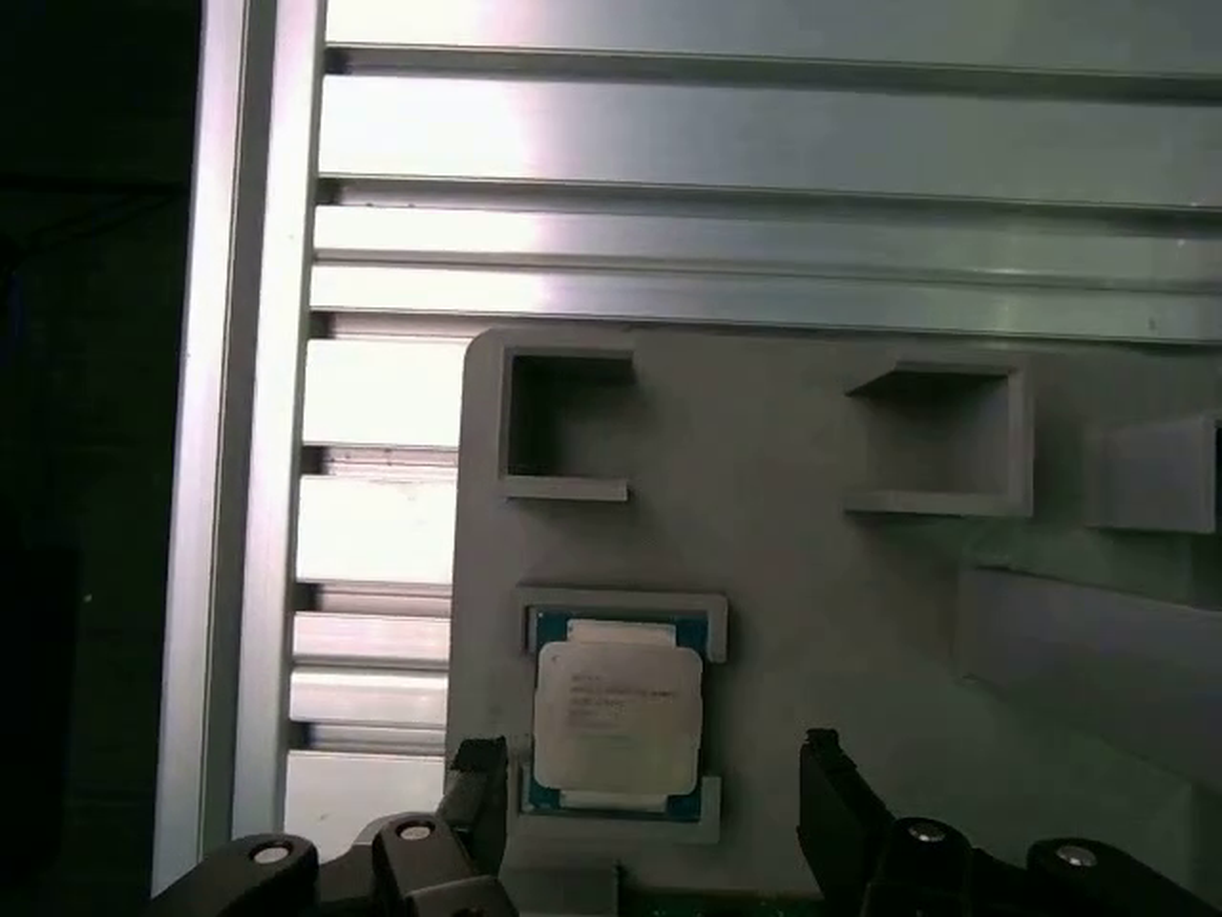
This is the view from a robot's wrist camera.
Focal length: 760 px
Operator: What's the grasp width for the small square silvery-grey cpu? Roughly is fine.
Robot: 4 centimetres.
